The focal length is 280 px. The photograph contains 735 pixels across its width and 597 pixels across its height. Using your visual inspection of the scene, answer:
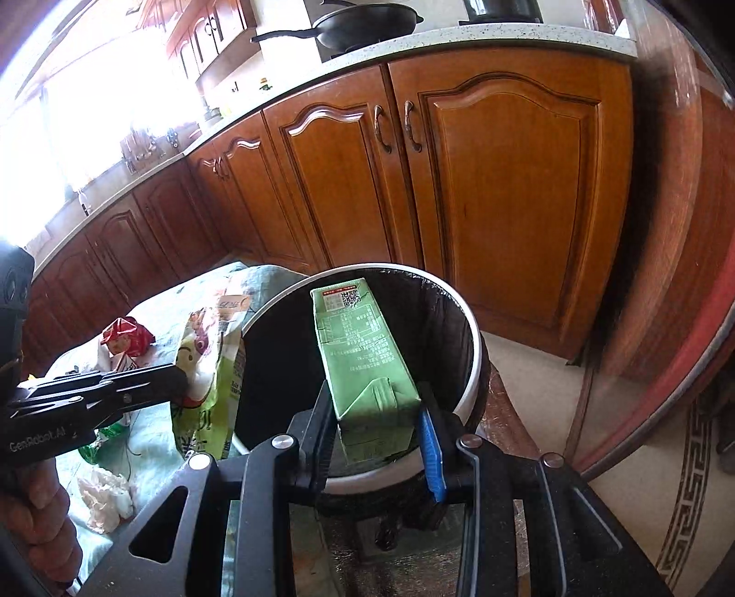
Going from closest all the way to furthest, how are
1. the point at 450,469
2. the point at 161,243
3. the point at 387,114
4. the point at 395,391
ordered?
1. the point at 450,469
2. the point at 395,391
3. the point at 387,114
4. the point at 161,243

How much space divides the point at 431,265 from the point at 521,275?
221 mm

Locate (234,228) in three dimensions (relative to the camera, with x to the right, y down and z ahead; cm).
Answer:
(-65.7, -41.2, 118.4)

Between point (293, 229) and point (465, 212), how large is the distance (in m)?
0.613

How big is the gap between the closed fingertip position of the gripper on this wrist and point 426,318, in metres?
0.129

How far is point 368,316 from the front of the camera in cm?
12.9

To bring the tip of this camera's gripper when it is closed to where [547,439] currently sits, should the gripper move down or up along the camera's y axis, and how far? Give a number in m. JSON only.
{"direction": "down", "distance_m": 0.240}

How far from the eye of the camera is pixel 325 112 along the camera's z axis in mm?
515

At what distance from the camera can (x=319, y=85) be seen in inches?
18.24

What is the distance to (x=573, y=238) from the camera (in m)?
0.401

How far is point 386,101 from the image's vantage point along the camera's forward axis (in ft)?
1.398

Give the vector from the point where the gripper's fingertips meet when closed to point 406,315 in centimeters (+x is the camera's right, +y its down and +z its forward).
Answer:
(2.9, -3.6, 12.9)

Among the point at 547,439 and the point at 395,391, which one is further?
the point at 547,439

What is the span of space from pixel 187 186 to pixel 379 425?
1527 mm

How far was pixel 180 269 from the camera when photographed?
1.228 m

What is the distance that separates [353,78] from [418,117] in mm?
165

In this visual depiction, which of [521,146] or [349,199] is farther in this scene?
[349,199]

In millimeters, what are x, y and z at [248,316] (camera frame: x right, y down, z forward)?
(-135, 1, 285)

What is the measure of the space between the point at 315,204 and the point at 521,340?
2.215ft

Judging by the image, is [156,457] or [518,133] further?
[518,133]

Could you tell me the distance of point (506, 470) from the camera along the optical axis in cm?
6.2

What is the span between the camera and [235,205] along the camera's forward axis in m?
1.041

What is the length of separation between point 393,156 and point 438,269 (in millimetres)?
287

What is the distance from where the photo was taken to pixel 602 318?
55.0cm

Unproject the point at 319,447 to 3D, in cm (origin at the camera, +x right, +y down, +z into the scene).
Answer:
(-1.6, 4.0, 7.7)

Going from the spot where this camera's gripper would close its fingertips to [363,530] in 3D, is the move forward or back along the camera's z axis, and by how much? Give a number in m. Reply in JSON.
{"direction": "forward", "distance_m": 0.035}

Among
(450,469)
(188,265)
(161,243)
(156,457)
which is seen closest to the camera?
(450,469)
